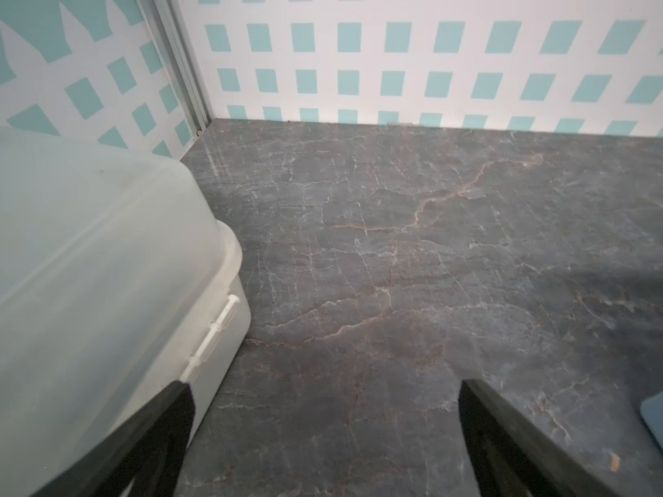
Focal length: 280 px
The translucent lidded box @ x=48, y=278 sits 7.9 cm from the camera.
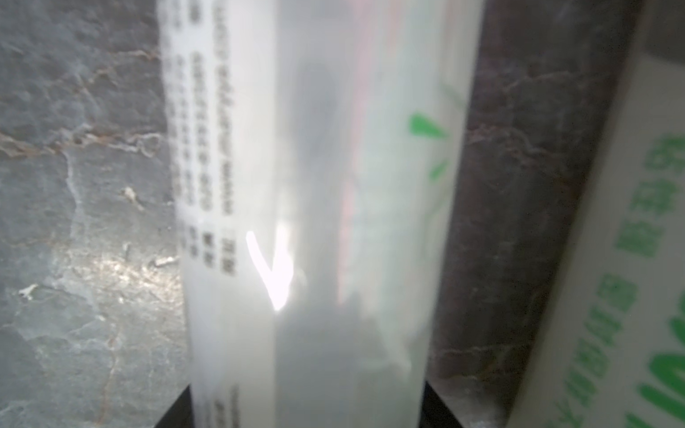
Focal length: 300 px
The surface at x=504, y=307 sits 9.7 cm from the camera.
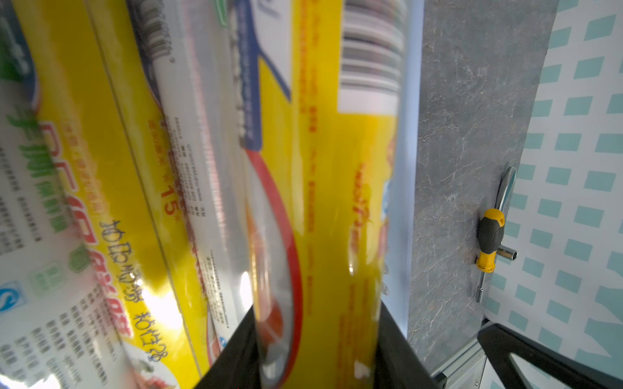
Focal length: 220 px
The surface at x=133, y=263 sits 9.3 cm from the camera.
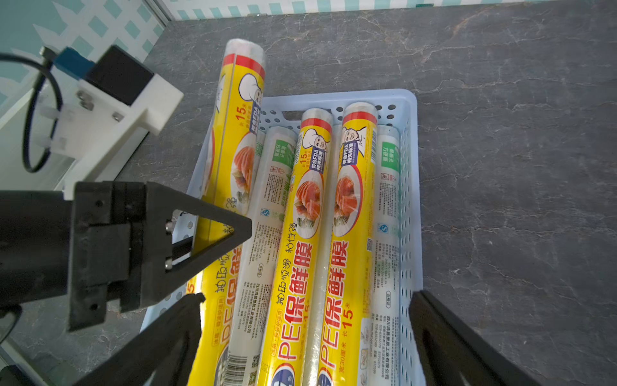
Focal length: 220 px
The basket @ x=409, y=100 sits 23.2 cm from the camera.
